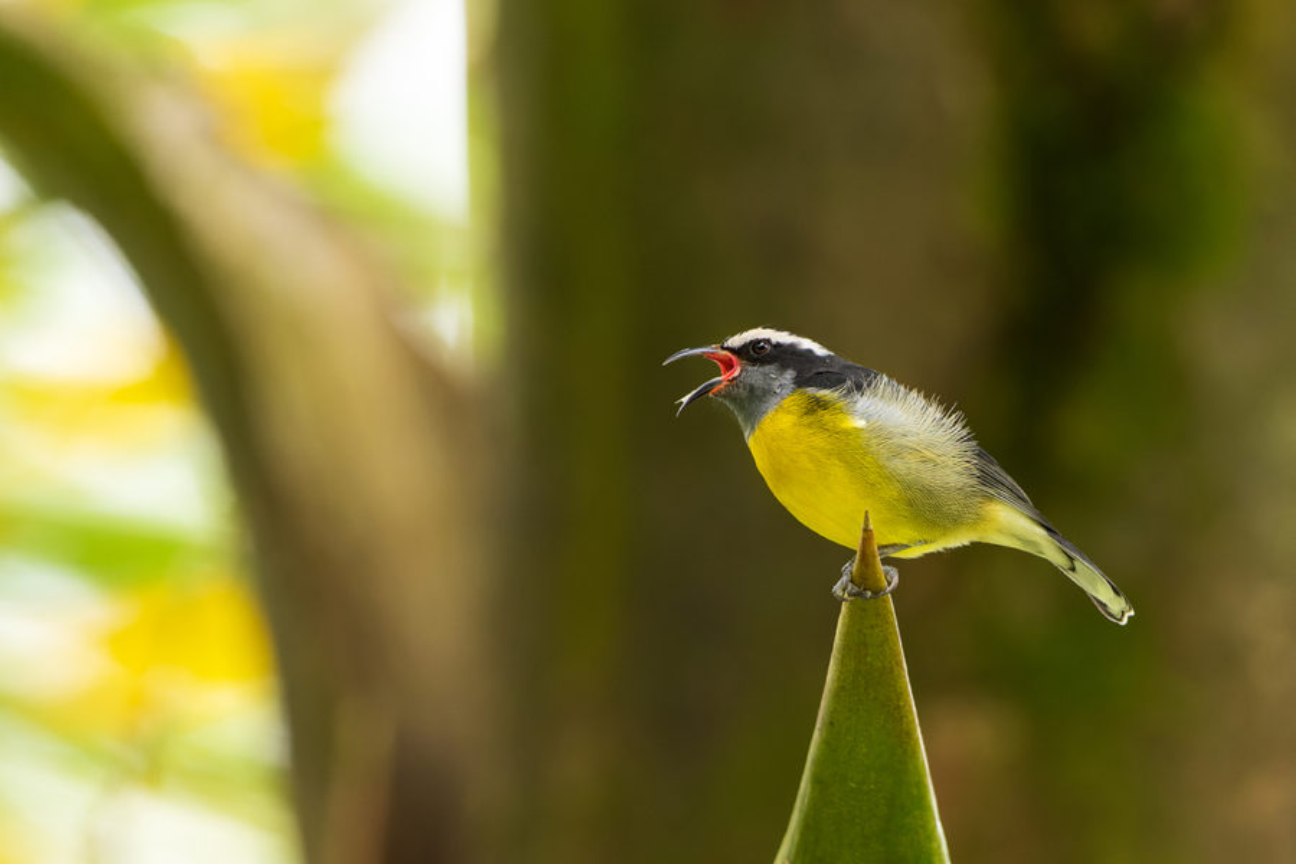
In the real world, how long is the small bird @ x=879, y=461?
4.2 inches
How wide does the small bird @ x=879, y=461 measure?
1.7 inches
